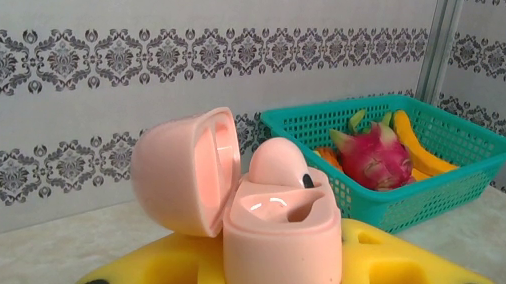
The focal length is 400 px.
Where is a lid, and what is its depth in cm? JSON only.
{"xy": [185, 159], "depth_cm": 6.1}
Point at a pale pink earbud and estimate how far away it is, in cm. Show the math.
Location: (279, 164)
Opposite edges: (251, 159), (306, 164)
Span in the image = sqrt((306 - 251)**2 + (164 - 159)**2) = 55 px
Real span ~ 1.2 cm
Distance from the camera = focal length * real span / span in the image = 400 * 1.2 / 55 = 8.7 cm
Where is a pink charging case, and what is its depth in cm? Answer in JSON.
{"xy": [276, 214], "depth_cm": 7.3}
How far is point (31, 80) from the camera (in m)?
0.423
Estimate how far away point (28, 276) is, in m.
0.402
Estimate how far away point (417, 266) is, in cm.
6.8
